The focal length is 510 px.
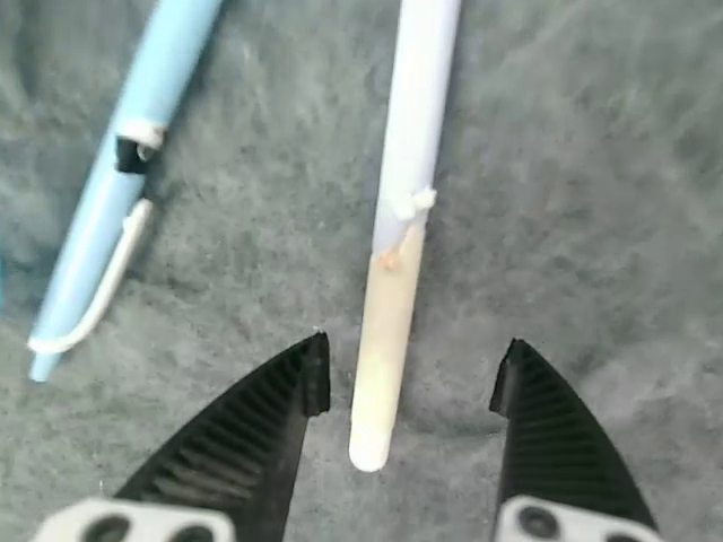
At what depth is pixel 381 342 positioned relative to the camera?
0.426ft

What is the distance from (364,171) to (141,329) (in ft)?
0.24

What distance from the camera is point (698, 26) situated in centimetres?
11.3

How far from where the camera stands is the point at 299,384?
10.9 centimetres

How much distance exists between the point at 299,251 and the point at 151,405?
0.208ft

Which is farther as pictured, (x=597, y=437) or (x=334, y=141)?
(x=334, y=141)

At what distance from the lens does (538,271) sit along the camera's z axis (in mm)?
133

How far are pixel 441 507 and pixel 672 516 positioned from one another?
73 millimetres

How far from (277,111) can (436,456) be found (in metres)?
0.11

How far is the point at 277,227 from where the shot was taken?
0.420ft

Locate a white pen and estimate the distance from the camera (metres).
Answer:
(401, 226), 0.120 metres

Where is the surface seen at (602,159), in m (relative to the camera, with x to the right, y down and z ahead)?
(0.055, -0.027, 0.123)

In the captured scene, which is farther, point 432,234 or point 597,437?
point 432,234

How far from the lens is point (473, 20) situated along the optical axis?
0.371 feet

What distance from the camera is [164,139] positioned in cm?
12.1

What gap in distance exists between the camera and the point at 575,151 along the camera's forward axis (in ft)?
0.40

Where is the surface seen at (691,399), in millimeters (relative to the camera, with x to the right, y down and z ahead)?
(90, 36, 145)

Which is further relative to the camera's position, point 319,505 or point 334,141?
point 319,505
